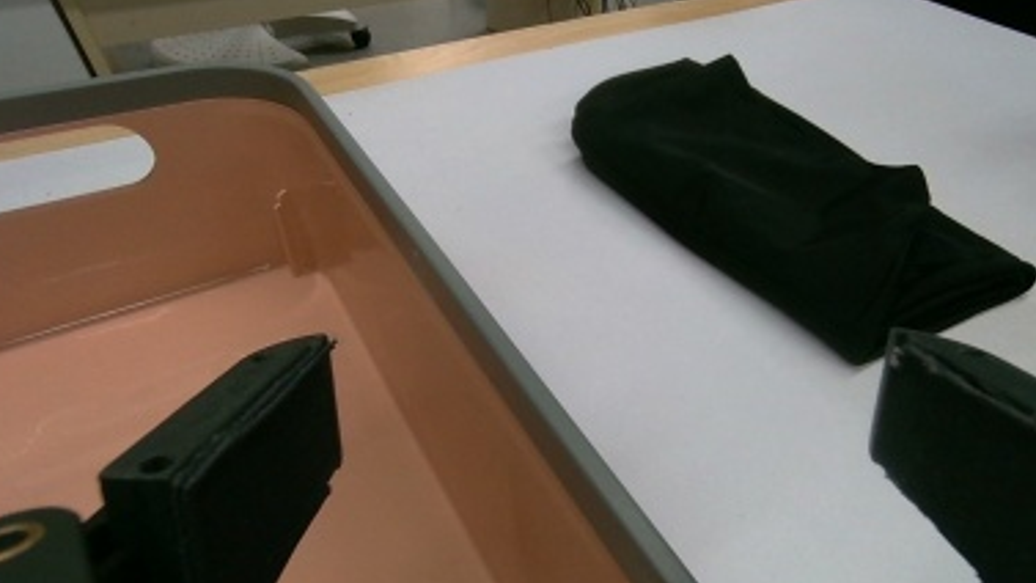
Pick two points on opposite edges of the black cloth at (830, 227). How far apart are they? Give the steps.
Real span: about 21.4 cm
Edge pixels: (619, 78), (960, 319)
Span in pixels = sqrt((960 - 619)^2 + (319 - 78)^2) = 418 px
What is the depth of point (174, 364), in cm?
22.7
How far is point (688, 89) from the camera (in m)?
0.341
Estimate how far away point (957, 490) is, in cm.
7.6
